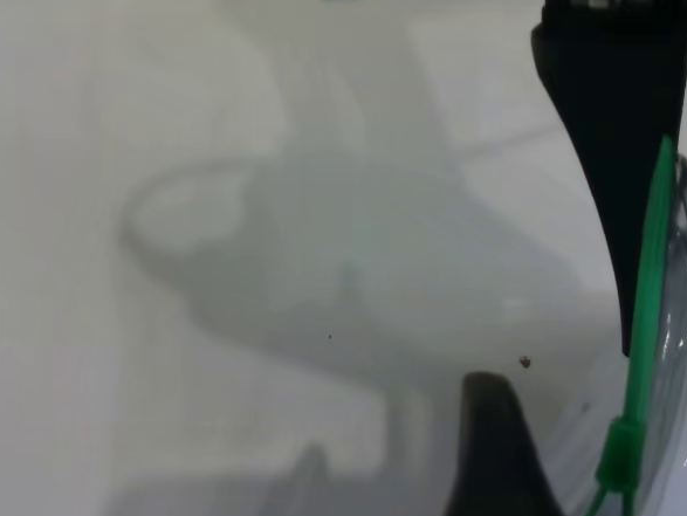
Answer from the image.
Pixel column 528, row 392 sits 282 mm from the camera.
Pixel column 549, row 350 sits 290 mm from the camera.
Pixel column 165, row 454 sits 258 mm from the camera.
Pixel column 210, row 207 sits 294 mm from the camera.
